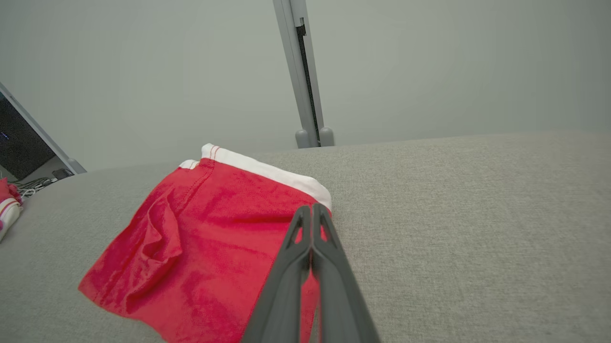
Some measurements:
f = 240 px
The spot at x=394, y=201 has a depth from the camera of 233 millimeters.
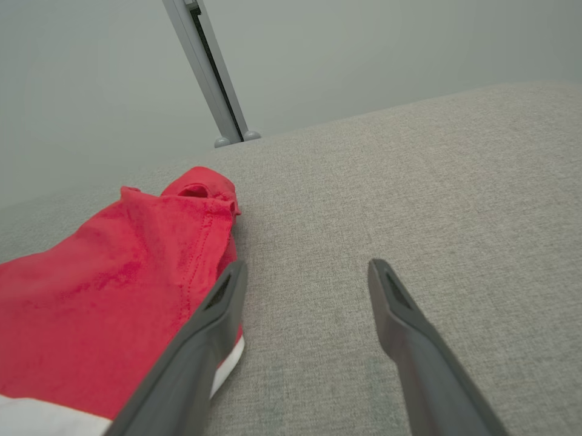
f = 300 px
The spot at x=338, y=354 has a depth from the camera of 141 millimeters.
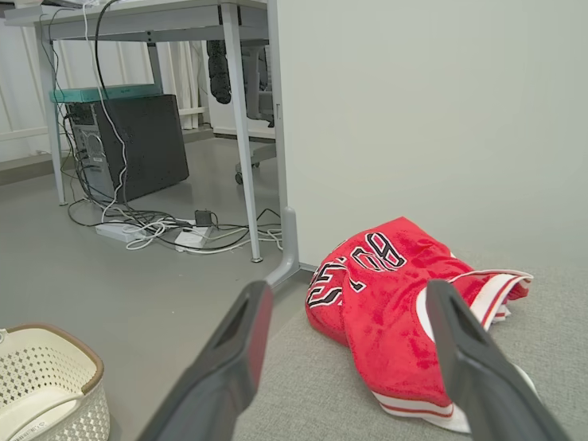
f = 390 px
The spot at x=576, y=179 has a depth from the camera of 672 millimeters.
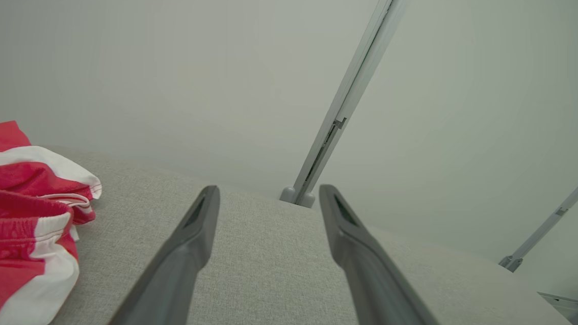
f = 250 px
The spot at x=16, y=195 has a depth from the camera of 168 millimeters.
